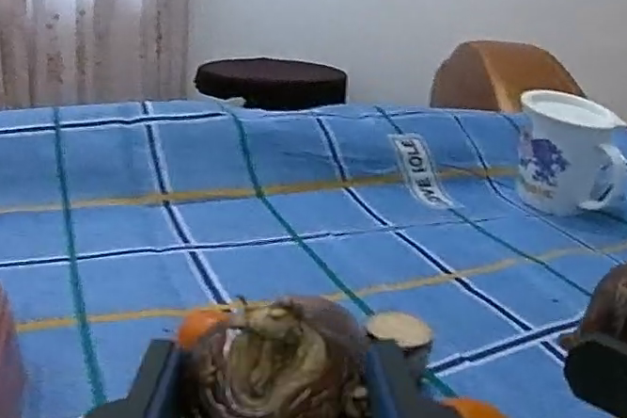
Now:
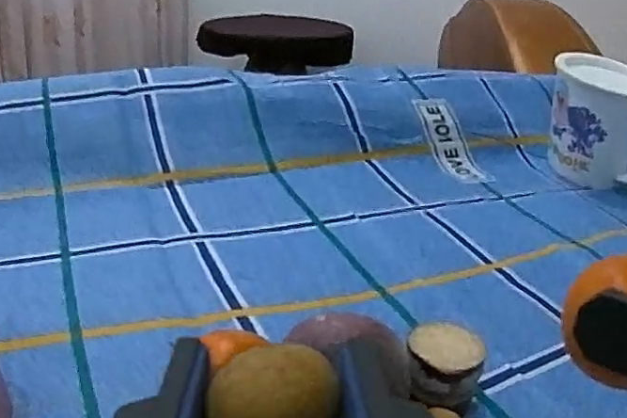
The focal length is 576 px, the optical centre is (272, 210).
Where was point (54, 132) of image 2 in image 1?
[64, 154]
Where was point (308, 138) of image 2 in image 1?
[292, 167]
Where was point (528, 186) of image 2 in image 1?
[494, 212]
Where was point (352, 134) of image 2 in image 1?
[332, 164]
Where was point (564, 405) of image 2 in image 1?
[507, 388]
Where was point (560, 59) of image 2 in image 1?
[527, 96]
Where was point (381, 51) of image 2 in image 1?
[372, 93]
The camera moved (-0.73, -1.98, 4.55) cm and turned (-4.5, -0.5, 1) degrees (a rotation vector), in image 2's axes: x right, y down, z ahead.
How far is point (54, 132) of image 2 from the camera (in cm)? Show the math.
Match in image 1: (64, 154)
Lens distortion: too large to triangulate
Estimated depth ≈ 39.4 cm
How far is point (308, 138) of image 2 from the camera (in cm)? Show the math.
Match in image 1: (292, 167)
Lens distortion: small
Corrected for the turn = (292, 167) rotated by (4.5, 0.5, -1) degrees = (296, 121)
Disparity in y = 121 − 138 = -17 px
Pixels from centre = 121 − 210 = -89 px
Depth = (focal length × move down − pixels from centre × move ahead) / disparity = (576 × (-1.98) − (-89) × 4.55) / (-17) = (-1140.48 − (-404.95)) / (-17) = -735.53 / (-17) = 43.3 cm
